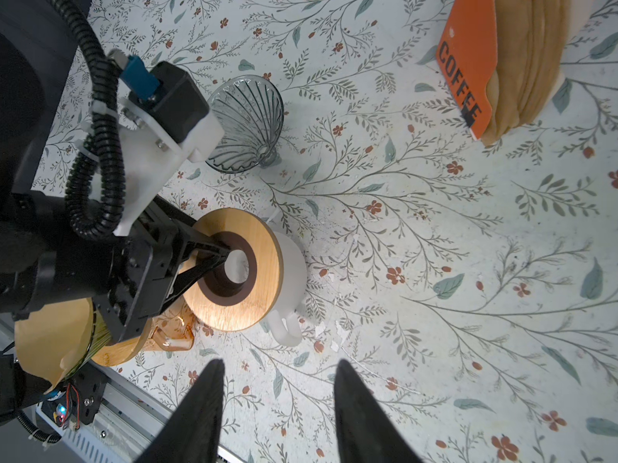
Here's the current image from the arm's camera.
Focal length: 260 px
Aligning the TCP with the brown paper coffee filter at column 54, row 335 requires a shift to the left.
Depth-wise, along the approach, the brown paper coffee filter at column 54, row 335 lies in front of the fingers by ten centimetres.
